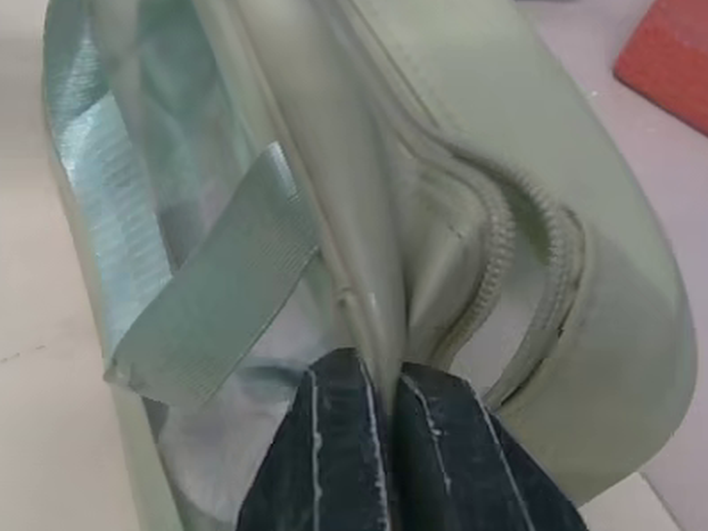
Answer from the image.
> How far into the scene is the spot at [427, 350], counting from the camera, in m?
0.100 m
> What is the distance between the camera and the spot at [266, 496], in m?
0.067 m
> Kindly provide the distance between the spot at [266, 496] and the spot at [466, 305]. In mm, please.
46 mm
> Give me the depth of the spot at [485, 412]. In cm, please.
7.8 cm
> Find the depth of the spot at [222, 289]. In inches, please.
4.7 in
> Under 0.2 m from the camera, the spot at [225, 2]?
Yes
